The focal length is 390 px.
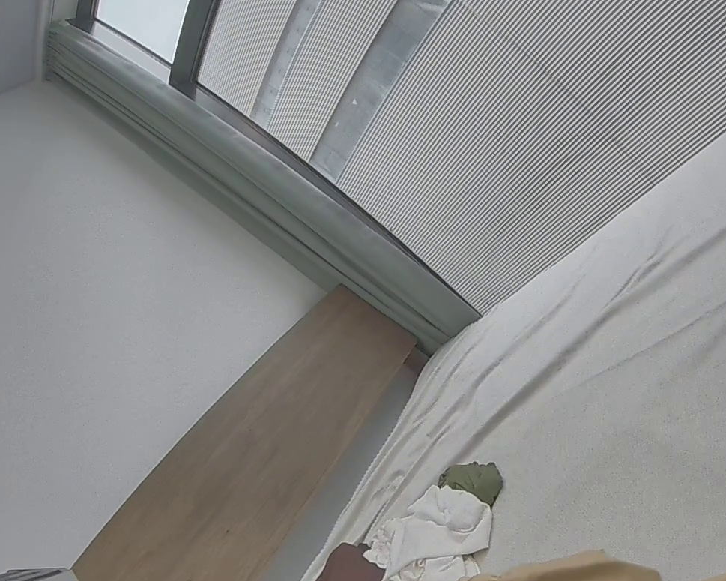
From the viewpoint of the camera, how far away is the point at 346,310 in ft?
4.935

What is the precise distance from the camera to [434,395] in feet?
3.543

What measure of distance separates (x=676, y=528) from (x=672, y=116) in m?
1.090

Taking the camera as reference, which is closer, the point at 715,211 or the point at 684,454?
the point at 684,454

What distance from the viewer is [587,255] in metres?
0.907

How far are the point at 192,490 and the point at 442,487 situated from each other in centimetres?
68.8

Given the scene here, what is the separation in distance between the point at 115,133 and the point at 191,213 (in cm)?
63.1

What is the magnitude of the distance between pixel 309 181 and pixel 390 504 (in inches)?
46.08

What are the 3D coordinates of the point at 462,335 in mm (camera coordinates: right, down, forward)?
(348, 149, 1341)

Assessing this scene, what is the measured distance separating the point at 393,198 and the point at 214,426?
0.971 metres

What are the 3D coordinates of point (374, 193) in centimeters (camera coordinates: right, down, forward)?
(4.0, -35.9, 146.9)

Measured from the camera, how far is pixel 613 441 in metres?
0.356

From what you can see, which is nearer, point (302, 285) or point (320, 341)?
point (320, 341)

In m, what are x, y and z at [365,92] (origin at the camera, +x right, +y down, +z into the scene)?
(-0.001, -0.673, 1.315)

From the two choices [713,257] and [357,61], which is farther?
[357,61]

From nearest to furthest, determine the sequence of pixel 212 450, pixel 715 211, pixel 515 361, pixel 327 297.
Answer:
1. pixel 715 211
2. pixel 515 361
3. pixel 212 450
4. pixel 327 297

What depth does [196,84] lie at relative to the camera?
1638 mm

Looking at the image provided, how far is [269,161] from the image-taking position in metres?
1.444

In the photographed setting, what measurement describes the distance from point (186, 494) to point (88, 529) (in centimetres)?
27.4

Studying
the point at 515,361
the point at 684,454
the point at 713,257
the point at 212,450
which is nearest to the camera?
the point at 684,454

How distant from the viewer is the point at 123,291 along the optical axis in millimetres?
1230

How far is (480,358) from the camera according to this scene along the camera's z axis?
0.986 meters

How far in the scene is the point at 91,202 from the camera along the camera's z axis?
54.80 inches
